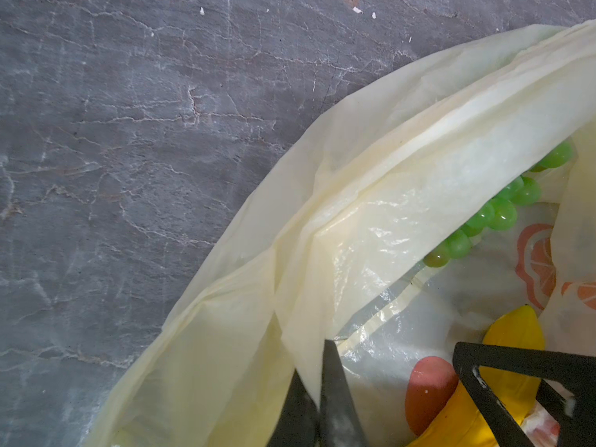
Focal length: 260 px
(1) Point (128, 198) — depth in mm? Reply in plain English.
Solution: Depth: 138 millimeters.
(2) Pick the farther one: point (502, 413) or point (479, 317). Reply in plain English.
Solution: Point (479, 317) is further.
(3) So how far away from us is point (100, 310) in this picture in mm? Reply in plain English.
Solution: Maybe 130 millimeters.
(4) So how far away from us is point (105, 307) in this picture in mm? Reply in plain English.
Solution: Looks like 130 millimeters.
